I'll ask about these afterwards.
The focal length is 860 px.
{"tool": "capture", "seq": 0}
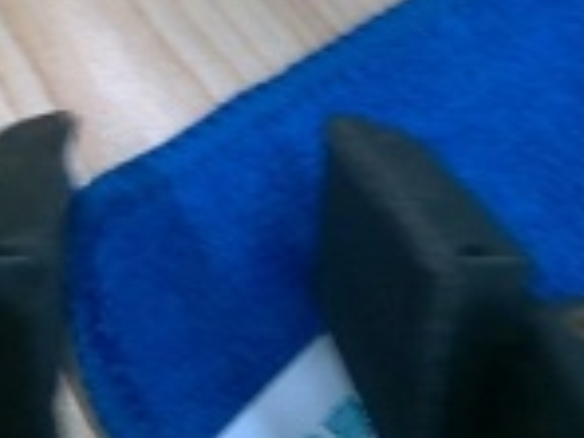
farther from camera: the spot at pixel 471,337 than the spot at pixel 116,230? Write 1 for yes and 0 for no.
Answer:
0
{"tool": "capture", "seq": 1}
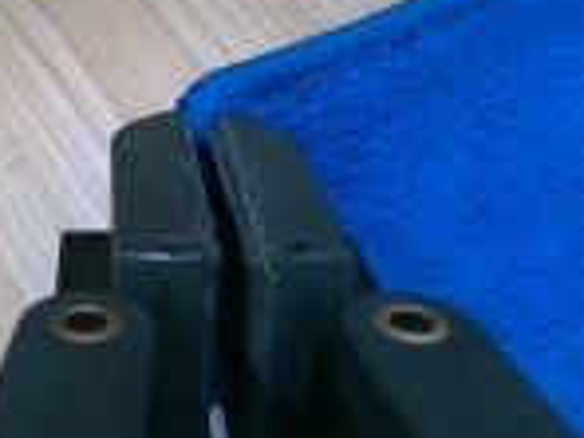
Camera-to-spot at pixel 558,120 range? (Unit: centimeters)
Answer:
15.2 centimeters
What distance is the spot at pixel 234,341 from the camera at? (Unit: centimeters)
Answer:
8.5 centimeters
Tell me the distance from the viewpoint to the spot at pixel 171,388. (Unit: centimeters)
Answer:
7.9 centimeters
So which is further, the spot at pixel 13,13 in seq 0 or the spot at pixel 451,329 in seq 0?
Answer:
the spot at pixel 13,13 in seq 0
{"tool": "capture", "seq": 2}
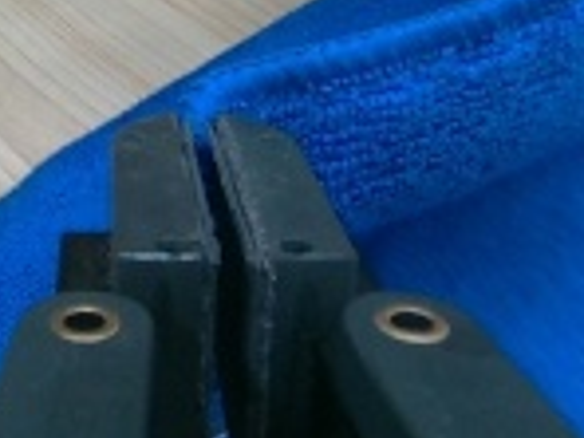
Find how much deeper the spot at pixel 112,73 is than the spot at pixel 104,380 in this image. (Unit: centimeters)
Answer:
16.5 centimeters
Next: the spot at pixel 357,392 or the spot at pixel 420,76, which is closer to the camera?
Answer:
the spot at pixel 357,392
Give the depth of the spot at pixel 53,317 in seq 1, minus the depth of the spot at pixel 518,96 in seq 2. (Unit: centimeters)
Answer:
-8.3 centimeters
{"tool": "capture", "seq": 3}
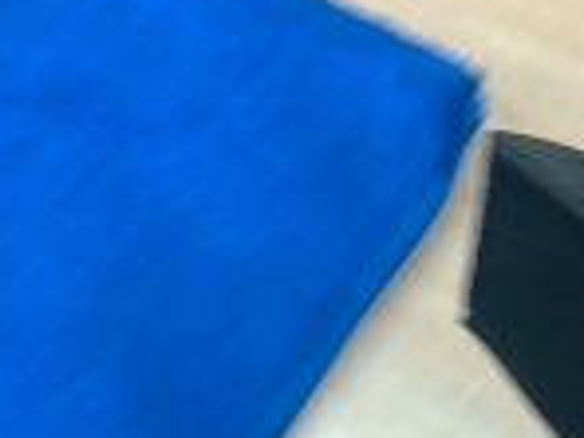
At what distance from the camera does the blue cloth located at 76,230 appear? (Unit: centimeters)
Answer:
19.3 centimeters
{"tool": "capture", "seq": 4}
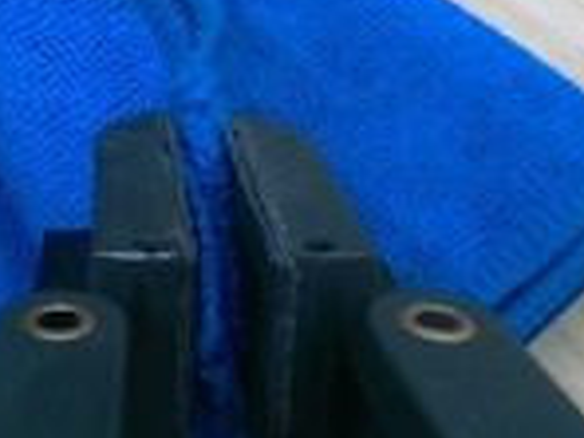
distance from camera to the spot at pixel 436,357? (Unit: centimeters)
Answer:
6.7 centimeters
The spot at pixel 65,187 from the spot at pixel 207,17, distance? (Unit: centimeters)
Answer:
2.9 centimeters
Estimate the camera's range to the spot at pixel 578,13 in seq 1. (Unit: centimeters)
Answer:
16.3 centimeters
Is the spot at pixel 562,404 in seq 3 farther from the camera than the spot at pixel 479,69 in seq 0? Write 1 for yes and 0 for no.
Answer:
0
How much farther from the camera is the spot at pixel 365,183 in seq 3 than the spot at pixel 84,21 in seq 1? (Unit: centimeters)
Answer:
5.4 centimeters
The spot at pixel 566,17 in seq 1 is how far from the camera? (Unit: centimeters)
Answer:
16.2 centimeters
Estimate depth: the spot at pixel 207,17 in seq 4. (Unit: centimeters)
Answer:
11.2 centimeters
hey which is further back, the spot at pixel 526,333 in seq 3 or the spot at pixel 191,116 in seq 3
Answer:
the spot at pixel 191,116 in seq 3
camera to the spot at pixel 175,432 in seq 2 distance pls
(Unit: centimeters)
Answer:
7.9 centimeters
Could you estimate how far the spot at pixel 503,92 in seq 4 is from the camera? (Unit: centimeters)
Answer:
15.3 centimeters
